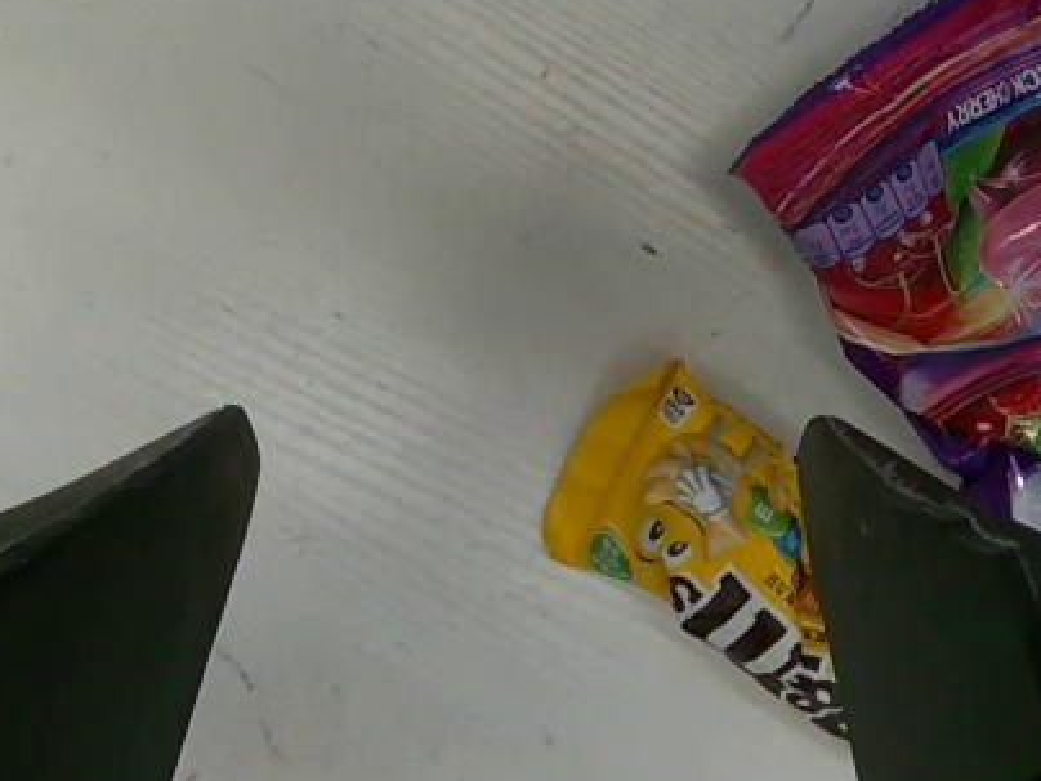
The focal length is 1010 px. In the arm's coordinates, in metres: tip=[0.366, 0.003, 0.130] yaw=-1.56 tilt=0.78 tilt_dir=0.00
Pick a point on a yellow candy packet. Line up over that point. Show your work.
Yellow candy packet: pixel (673, 503)
Spot straight below the gripper: (537, 341)
Offset right in the picture ≈ 0.033 m
Offset up in the picture ≈ -0.035 m
Picture right, in the arm's axes = (cos(yaw), sin(yaw)) = (cos(-1.56), sin(-1.56)) = (0.011, -1.000)
Picture up, in the arm's axes = (-sin(yaw), cos(yaw)) = (1.000, 0.011)
Move = offset right × picture right + offset up × picture up = 0.033 × (0.011, -1.000) + (-0.035) × (1.000, 0.011) = (-0.035, -0.033) m
New position = tip + move = (0.366, 0.003) + (-0.035, -0.033) = (0.331, -0.030) m
Length of the move = √((-0.035)² + (-0.033)²) = 0.048 m
Lined up to begin with (within 0.02 m)? 0.048 ≥ 0.02, so no
